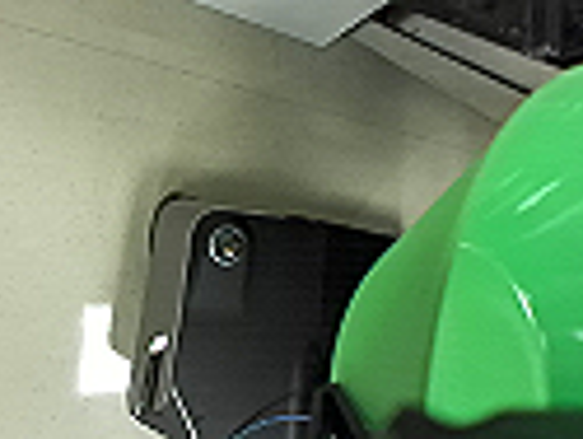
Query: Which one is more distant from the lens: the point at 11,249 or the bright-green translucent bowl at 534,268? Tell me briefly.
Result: Probably the point at 11,249.
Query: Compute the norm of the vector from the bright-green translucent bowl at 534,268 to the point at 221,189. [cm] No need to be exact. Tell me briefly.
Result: I get 74 centimetres.
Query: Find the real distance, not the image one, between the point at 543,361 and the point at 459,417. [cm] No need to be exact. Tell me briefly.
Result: Estimated: 6 centimetres.
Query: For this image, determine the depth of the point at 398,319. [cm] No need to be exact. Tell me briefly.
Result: Around 15 centimetres.
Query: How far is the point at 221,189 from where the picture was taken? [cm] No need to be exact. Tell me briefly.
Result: Around 90 centimetres.
